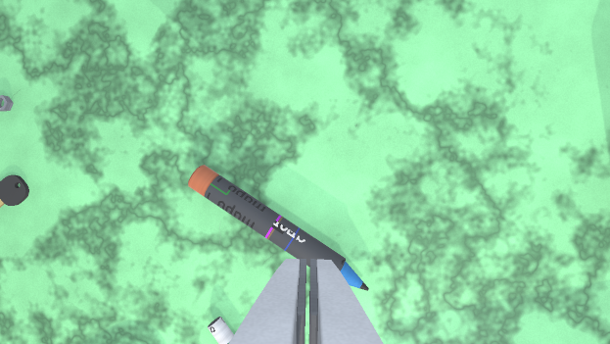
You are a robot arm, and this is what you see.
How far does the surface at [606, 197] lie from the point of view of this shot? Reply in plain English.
I'd estimate 0.219 m.
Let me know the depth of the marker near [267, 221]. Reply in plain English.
Somewhere near 0.216 m.
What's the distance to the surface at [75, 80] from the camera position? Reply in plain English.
Roughly 0.239 m from the viewpoint.
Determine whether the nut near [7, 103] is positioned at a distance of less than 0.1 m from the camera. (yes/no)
no
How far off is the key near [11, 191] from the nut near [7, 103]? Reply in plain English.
I'd say 0.059 m.
